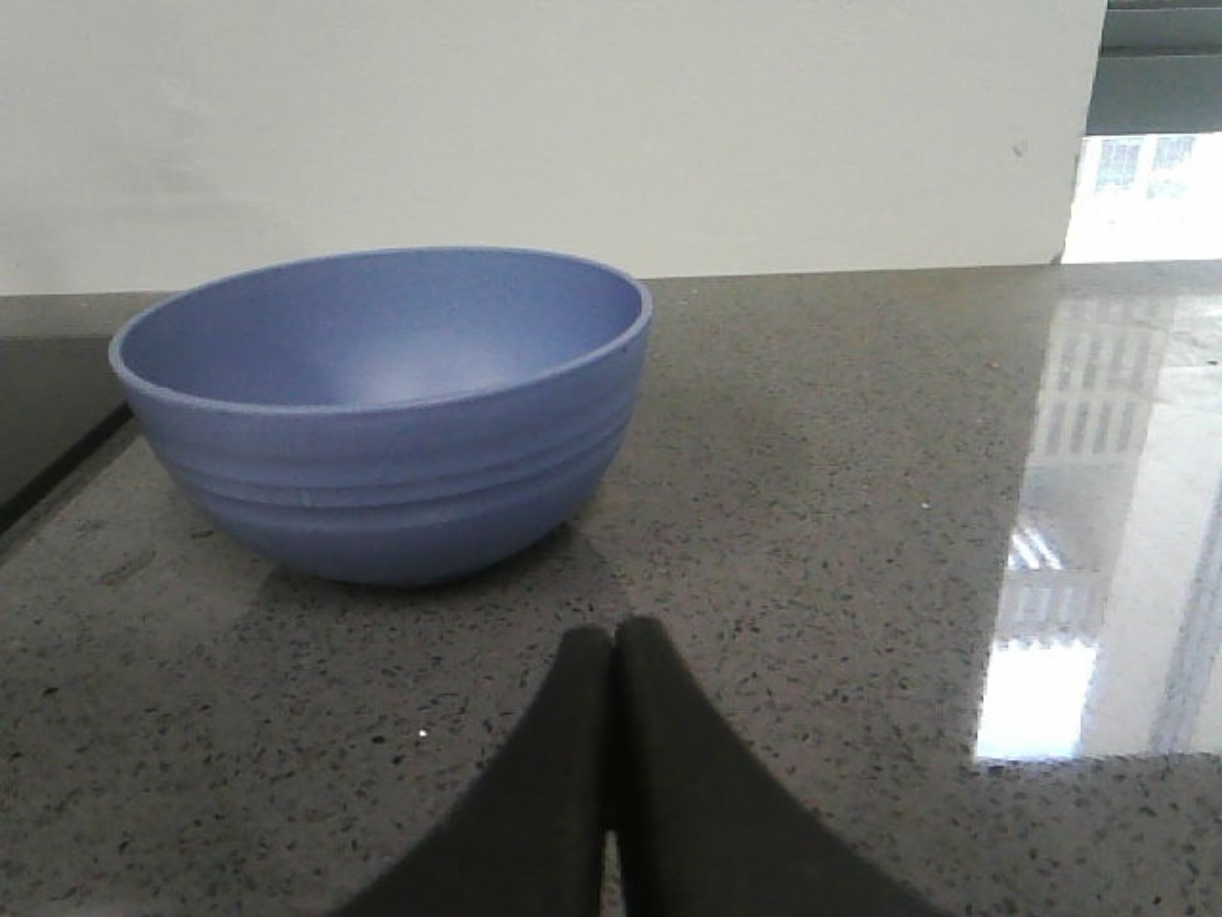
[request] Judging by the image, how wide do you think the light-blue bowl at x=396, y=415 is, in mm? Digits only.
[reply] 122
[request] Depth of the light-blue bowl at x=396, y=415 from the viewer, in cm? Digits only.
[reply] 20.5
